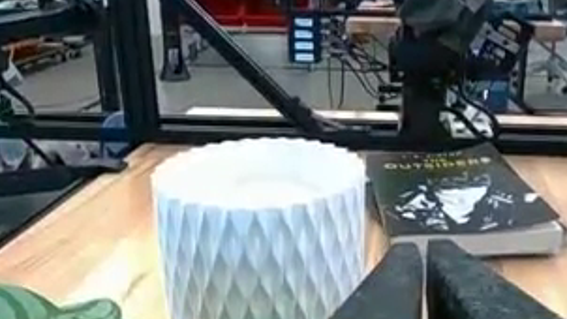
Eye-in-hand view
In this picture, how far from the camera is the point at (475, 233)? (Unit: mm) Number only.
479

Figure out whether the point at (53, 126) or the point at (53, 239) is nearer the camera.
point at (53, 239)

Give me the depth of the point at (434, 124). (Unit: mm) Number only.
732

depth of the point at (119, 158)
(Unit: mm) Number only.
794

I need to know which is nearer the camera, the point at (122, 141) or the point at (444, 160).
point at (444, 160)

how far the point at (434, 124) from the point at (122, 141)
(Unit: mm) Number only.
405

